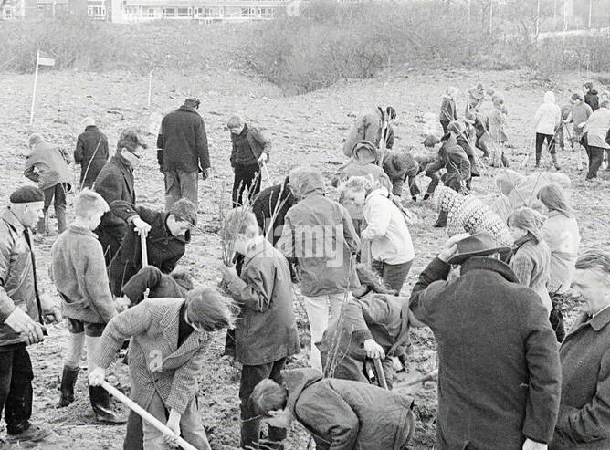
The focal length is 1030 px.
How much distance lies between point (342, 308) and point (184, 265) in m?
5.13

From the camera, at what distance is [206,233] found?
13.9 metres

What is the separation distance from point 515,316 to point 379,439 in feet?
3.61

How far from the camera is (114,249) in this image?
9.16 meters

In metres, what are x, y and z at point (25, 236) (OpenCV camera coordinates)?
(-1.86, 0.08, 6.87)

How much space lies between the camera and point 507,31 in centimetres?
5848

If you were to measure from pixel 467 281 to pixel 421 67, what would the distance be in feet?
134

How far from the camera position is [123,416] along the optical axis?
7.68m

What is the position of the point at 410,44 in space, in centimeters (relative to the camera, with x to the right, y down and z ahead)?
(491, -839, 4875)

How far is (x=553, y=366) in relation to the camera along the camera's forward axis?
460 cm

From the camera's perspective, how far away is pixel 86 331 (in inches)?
300

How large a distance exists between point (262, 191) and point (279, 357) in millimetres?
3438

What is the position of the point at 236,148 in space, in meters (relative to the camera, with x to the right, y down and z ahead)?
(-0.91, -1.02, 13.87)

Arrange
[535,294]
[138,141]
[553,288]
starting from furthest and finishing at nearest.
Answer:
1. [138,141]
2. [553,288]
3. [535,294]

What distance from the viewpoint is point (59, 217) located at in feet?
41.5

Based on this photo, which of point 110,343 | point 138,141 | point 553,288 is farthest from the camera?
point 138,141

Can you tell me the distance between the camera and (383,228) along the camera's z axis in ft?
28.4

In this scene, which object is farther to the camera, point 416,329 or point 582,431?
point 416,329

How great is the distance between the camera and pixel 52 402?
7.94 meters

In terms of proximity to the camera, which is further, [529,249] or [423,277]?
[529,249]

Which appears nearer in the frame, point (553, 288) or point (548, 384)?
point (548, 384)

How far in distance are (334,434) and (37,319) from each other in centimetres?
281

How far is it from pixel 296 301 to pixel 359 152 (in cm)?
166
